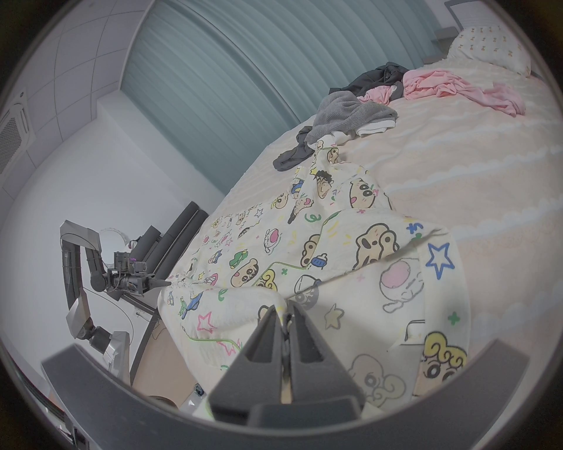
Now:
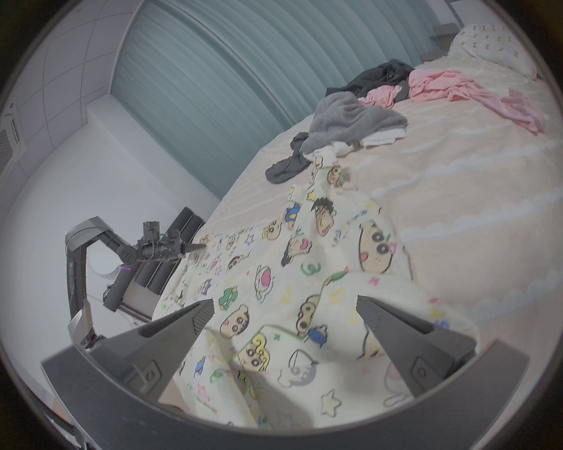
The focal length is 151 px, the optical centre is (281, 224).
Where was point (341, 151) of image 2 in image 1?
[340, 140]
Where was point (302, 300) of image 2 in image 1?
[306, 239]
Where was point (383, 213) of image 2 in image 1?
[369, 173]
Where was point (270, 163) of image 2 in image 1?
[277, 155]
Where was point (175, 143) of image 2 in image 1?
[183, 138]
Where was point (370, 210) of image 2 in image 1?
[359, 172]
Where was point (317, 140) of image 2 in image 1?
[320, 131]
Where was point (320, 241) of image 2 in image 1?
[321, 202]
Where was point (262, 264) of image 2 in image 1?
[270, 228]
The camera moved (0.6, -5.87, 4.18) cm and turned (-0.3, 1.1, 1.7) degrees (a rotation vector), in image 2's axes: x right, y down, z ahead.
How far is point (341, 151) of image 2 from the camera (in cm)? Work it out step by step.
Same point in image 1: (340, 140)
Lens distortion: too large to triangulate
Estimated depth ≈ 27.3 cm
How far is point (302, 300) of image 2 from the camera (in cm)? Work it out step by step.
Same point in image 1: (306, 239)
Lens distortion: small
With the camera's turn undone = (306, 239) rotated by (0.3, -1.1, -1.7) degrees = (303, 237)
Shift in y = 237 − 300 = -63 px
Pixels from centre = 237 − 224 = 13 px
Depth = (focal length × move down − pixels from centre × move ahead) ÷ shift = (151 × (-5.87) − 13 × 4.18) ÷ (-63) = (-886.37 − 54.34) ÷ (-63) = -940.71 ÷ (-63) = 14.9 cm
